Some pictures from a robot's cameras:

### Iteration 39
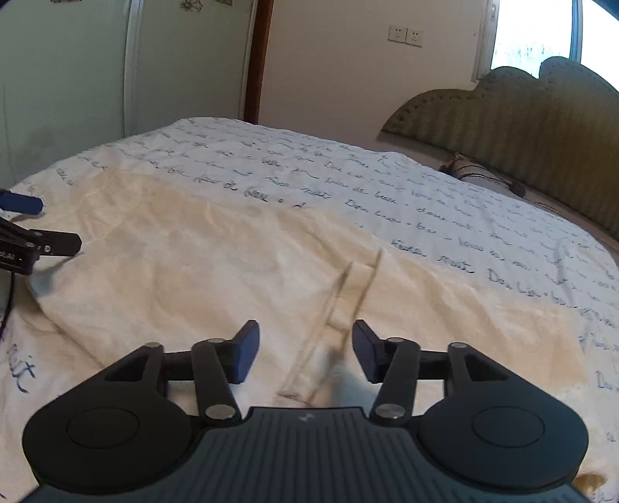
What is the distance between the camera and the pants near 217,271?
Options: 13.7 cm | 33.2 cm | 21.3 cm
21.3 cm

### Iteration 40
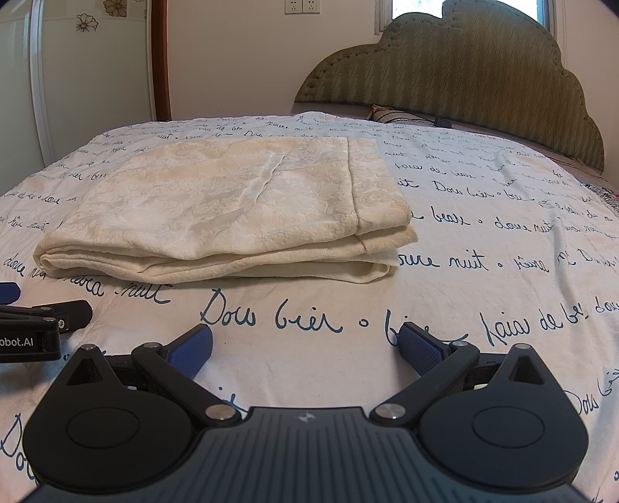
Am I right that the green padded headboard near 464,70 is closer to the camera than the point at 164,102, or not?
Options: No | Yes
Yes
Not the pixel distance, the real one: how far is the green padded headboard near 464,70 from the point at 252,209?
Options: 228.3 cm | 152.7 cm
152.7 cm
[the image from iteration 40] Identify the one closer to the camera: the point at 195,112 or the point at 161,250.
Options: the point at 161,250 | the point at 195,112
the point at 161,250
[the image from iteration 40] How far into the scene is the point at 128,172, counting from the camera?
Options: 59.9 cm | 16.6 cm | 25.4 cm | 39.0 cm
25.4 cm
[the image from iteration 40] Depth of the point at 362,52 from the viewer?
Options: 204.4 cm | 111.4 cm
111.4 cm
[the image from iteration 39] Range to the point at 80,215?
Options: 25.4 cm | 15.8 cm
25.4 cm
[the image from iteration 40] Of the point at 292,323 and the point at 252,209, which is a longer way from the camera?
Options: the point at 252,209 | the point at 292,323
the point at 252,209
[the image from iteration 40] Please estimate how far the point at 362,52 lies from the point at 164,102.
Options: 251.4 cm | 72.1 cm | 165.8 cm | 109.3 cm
109.3 cm
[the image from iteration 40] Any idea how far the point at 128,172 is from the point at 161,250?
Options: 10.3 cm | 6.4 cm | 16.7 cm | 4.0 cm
16.7 cm
